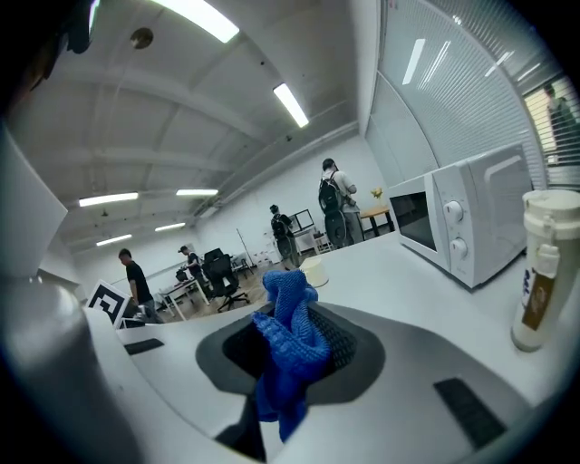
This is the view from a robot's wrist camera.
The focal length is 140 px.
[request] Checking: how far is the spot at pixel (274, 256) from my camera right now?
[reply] 441 cm.
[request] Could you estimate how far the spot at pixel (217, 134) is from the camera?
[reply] 253 cm.
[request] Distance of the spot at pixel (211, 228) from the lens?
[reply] 541 cm.
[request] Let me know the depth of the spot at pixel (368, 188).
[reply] 312 cm.
